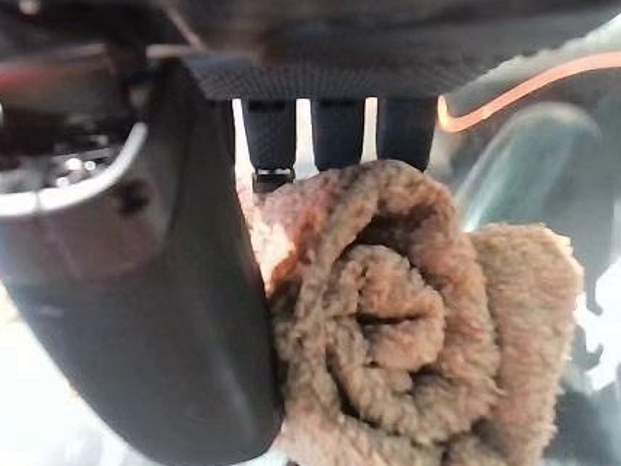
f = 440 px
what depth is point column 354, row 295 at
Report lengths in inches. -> 3.0 in.
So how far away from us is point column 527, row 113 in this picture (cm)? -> 22.6 cm.
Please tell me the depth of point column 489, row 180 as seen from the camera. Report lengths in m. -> 0.206 m.
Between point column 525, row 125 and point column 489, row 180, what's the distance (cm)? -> 4.0 cm.
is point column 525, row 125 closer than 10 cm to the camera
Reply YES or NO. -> NO.
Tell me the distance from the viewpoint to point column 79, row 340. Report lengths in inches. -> 2.4 in.
